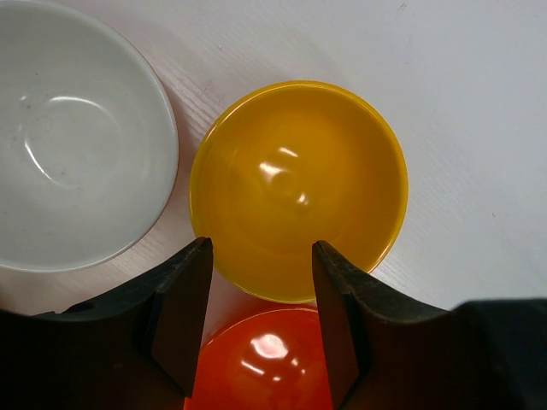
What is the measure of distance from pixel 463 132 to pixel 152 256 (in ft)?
0.736

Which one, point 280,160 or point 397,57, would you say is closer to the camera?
point 280,160

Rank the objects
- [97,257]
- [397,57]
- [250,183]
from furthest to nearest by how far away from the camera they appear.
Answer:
1. [397,57]
2. [250,183]
3. [97,257]

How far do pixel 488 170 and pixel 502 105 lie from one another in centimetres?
4.5

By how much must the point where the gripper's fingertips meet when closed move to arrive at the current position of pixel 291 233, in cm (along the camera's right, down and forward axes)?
(1.5, -0.2, 4.9)

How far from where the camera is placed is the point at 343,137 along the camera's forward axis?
0.177 meters

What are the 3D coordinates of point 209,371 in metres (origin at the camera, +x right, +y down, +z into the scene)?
(-0.040, 0.098, 0.202)

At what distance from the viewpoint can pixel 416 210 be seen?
9.19 inches

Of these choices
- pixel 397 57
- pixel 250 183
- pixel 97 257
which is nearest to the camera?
pixel 97 257

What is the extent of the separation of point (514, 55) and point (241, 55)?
186 mm

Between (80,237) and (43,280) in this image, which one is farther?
(43,280)

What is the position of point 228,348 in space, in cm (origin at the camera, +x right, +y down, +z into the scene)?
(-2.9, 8.6, 20.6)

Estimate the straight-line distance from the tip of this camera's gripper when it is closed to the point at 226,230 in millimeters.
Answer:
40

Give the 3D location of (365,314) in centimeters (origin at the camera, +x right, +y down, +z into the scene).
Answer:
(2.1, 2.4, 7.7)

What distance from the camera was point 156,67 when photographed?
19.2 centimetres

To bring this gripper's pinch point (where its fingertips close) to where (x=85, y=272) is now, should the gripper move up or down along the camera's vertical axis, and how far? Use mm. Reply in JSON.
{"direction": "down", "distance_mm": 22}

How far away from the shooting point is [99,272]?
20.6 cm

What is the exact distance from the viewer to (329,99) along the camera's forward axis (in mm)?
161

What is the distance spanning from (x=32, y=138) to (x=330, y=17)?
7.23 inches

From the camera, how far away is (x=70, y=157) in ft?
0.607

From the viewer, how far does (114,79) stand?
16.4 centimetres

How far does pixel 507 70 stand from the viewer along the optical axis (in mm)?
227

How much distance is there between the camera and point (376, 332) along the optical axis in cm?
7.1

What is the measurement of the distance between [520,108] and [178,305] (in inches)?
10.22

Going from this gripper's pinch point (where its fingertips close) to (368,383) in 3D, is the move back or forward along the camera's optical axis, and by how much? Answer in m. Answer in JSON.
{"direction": "back", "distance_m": 0.072}

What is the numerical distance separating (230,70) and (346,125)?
80mm

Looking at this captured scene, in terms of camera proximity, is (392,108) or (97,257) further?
(392,108)
